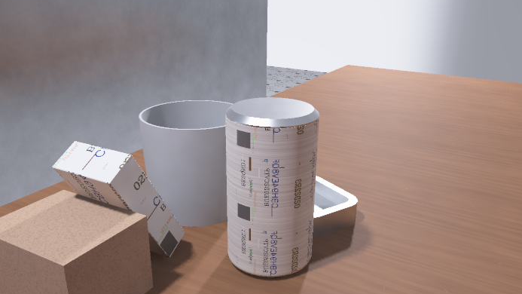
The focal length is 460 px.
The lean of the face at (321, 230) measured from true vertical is 0°.
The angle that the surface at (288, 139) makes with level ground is 90°.
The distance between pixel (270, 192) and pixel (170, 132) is 4.4 in.
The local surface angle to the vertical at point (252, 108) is 90°.
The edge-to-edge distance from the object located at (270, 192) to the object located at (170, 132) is 1.2 in.
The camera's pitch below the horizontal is 20°.
